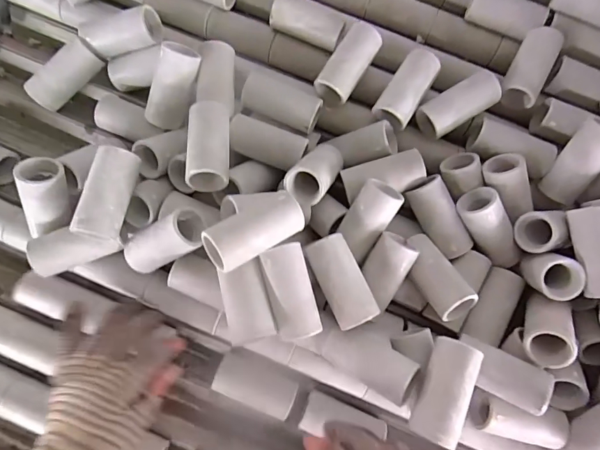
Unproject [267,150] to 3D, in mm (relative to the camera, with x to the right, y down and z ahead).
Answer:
(-34, -77, 417)

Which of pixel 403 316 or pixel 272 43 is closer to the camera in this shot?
pixel 403 316

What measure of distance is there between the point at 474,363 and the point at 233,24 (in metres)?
0.44

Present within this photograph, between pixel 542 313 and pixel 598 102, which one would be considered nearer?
pixel 542 313

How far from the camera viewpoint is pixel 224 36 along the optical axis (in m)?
0.48

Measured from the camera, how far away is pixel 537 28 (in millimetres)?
443

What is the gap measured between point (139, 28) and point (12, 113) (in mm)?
200

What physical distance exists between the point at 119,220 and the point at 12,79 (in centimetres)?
30.6

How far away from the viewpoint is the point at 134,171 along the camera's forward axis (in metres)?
0.38

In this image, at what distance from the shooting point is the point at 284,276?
1.168ft

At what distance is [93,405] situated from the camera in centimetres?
33.7

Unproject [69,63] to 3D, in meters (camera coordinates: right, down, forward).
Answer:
(-0.254, -0.179, 0.445)

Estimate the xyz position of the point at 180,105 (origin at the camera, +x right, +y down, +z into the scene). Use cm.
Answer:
(-12.7, -12.7, 42.9)

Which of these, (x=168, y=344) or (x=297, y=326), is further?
(x=168, y=344)

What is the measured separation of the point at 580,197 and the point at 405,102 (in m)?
0.21

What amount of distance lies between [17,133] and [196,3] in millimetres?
263

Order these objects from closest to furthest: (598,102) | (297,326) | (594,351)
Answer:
(297,326) → (594,351) → (598,102)

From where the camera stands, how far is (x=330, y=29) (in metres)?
0.45

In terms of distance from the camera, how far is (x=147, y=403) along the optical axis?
36.8cm

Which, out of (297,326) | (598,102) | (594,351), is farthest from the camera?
(598,102)

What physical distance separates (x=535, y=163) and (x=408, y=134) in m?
0.13

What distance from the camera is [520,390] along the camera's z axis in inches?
14.17

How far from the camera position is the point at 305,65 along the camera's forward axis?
0.47 meters
